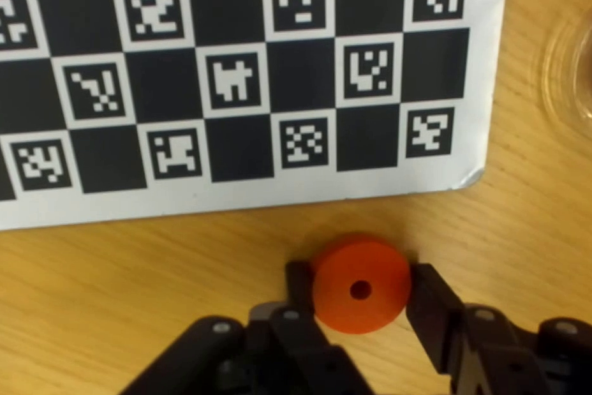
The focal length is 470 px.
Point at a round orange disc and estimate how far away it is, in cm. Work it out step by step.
Pixel: (361, 277)
Endpoints: (358, 232), (364, 334)
Span in pixels = √((364 - 358)² + (334 - 232)²) = 102 px
Physical span ≈ 3.7 cm
Depth = focal length × physical span / span in pixels = 470 × 3.7 / 102 = 17.0 cm
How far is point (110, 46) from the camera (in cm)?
13.1
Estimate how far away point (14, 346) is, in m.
0.170
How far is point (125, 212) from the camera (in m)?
0.150
